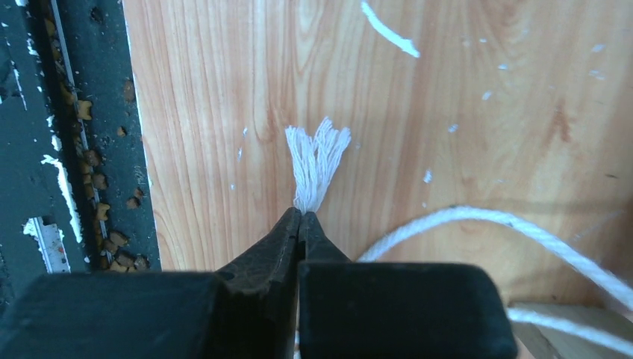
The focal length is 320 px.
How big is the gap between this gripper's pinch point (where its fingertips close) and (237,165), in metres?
0.038

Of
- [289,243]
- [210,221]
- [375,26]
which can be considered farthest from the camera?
[210,221]

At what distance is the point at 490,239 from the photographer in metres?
0.179

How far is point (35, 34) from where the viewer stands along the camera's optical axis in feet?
0.426

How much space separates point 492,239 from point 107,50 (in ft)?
0.725

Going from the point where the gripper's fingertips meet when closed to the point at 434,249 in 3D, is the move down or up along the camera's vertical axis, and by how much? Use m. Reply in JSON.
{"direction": "down", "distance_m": 0.022}

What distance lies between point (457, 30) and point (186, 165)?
0.138m

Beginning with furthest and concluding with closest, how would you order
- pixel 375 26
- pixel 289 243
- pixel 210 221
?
pixel 210 221 → pixel 375 26 → pixel 289 243

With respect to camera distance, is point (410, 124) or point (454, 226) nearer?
point (410, 124)

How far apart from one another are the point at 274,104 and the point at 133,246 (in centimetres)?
12.0

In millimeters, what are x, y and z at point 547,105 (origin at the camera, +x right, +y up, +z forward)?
(115, 36, 155)

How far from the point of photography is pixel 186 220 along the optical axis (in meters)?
0.159

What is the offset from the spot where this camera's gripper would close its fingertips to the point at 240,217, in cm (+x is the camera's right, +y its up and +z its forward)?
(-3.1, -0.2, 1.2)

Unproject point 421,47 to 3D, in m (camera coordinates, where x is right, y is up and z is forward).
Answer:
(0.048, 0.058, 0.142)

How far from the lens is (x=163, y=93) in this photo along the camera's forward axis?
139mm

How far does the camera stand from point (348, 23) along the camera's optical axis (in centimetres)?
13.6

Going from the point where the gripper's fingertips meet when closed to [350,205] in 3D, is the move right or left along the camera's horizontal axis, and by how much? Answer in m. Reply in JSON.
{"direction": "right", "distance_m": 0.025}

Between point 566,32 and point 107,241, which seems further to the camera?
point 107,241

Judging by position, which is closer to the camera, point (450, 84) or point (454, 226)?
point (450, 84)

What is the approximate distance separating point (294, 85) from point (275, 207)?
0.060 meters

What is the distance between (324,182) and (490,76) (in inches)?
3.62

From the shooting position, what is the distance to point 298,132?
5.70 inches

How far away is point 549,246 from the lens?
18.0 cm

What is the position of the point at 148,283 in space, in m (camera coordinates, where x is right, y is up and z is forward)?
(-0.018, -0.011, 0.034)

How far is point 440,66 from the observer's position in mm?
145

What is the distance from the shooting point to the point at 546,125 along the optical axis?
0.159m

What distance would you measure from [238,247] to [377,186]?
78 millimetres
